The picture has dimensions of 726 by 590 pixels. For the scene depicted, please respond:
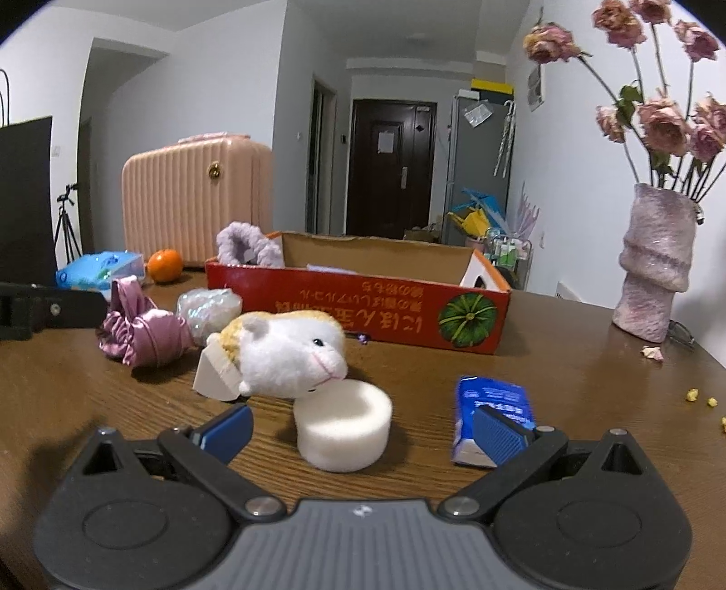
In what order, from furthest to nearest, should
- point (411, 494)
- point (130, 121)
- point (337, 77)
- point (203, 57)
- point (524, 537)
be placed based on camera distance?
point (337, 77)
point (130, 121)
point (203, 57)
point (411, 494)
point (524, 537)

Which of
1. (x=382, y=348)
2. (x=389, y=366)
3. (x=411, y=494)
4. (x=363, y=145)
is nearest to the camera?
(x=411, y=494)

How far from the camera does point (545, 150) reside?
60.18 inches

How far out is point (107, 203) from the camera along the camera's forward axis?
2897 mm

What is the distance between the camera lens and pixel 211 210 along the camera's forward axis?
0.489 meters

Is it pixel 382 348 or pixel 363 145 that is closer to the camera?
pixel 382 348

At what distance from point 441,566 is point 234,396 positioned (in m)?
0.219

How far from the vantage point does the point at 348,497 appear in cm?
17.0

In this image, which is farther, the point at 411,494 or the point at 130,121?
the point at 130,121

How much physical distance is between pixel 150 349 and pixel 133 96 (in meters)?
3.991

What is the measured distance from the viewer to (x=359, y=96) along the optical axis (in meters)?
3.889

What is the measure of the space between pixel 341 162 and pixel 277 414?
14.773ft

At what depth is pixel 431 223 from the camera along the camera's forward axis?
4.488 m

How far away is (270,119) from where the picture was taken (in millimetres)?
2297

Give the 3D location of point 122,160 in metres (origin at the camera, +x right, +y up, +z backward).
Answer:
(-2.640, 1.831, -2.650)

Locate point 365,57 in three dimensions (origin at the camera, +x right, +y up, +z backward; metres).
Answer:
(0.010, 3.544, -3.393)

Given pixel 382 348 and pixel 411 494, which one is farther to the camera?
pixel 382 348

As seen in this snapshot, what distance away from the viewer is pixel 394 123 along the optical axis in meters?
3.987

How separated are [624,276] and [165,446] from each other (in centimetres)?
108.9

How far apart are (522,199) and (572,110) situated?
99.3 centimetres

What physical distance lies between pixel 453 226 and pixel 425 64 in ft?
8.289

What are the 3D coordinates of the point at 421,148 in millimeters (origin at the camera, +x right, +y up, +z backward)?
(772, 2426, -4078)

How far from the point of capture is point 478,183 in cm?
259.7
